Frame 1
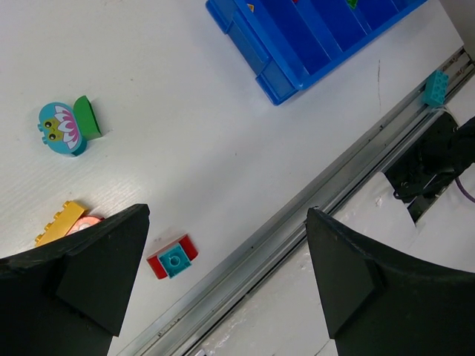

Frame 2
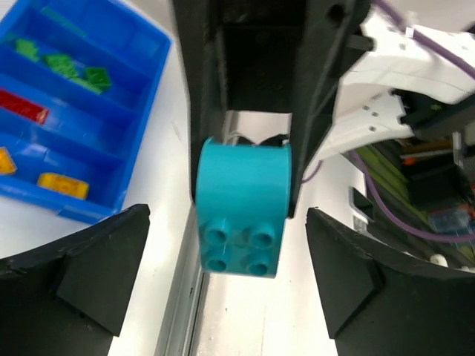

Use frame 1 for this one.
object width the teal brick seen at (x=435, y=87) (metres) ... 0.043
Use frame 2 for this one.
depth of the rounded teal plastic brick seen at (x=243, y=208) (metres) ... 0.103
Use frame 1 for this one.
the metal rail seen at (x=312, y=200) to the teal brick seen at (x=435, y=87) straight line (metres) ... 0.345
